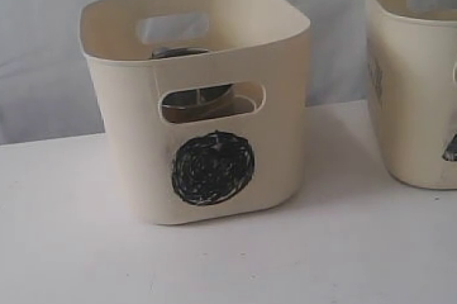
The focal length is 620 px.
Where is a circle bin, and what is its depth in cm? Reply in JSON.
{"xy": [191, 166], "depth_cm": 48.6}
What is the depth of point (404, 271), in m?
0.443
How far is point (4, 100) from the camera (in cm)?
76.0
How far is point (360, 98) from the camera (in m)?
0.789
